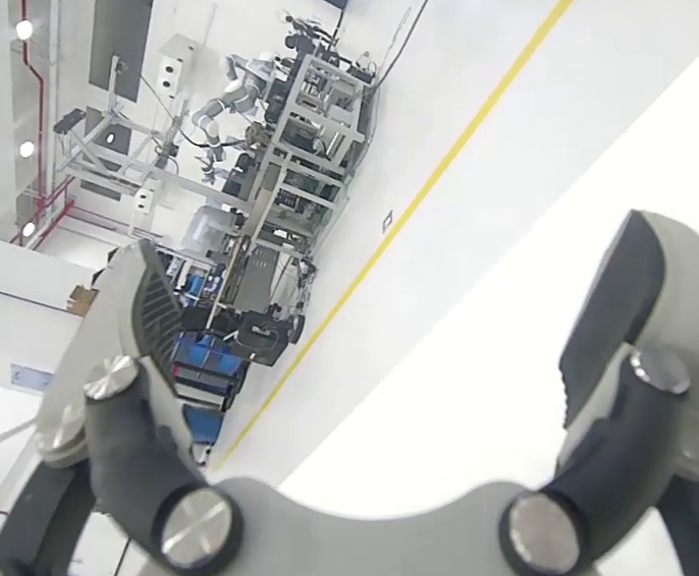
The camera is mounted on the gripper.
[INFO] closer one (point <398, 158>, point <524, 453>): Point <524, 453>
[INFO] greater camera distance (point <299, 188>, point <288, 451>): Point <299, 188>
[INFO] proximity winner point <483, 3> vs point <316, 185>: Point <483, 3>
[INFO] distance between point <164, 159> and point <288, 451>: 10 feet
